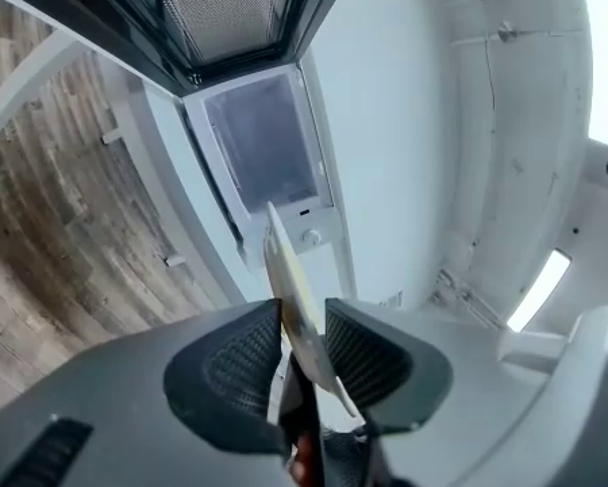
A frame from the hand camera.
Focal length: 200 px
What distance separates point [319, 108] from point [427, 223]? Report lengths in meters. No need to be exact. Leave out the unit.
=> 1.9
What distance separates point [485, 131] from point [253, 31]? Report lengths in meters. No need to be exact. Leave out the unit.
=> 2.5
What distance separates point [450, 173] from point [370, 186]? Report lengths in meters. No need to be exact. Leave out the unit.
=> 1.2
For this image, determine the depth of point [485, 131]. Report lengths in meters. No need to be exact. Leave out the unit.
=> 1.5
